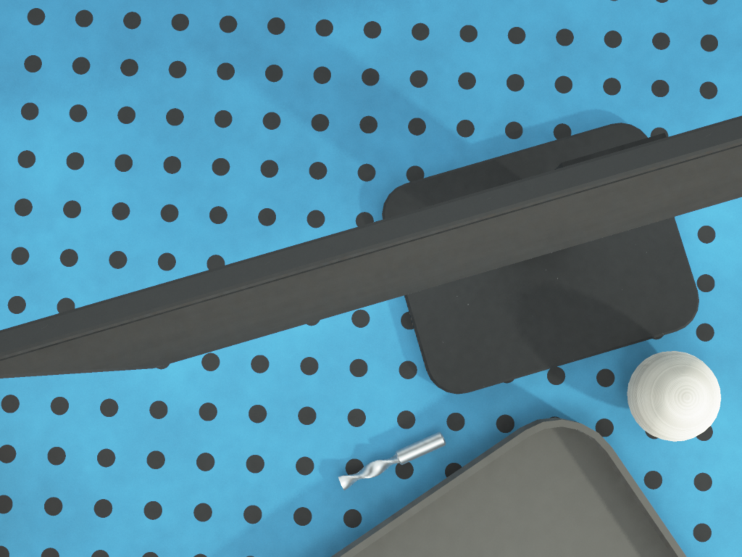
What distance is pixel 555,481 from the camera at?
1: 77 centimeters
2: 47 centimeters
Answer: 1
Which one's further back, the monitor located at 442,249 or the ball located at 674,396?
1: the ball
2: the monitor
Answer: 1
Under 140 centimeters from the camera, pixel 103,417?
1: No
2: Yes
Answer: 2
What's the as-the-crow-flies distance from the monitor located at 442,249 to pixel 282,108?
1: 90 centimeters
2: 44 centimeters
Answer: 2
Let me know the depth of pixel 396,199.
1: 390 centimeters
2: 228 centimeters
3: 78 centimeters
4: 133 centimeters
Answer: 3
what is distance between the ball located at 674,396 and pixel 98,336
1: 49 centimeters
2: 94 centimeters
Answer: 1
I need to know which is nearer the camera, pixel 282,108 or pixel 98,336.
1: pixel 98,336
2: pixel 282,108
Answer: 1
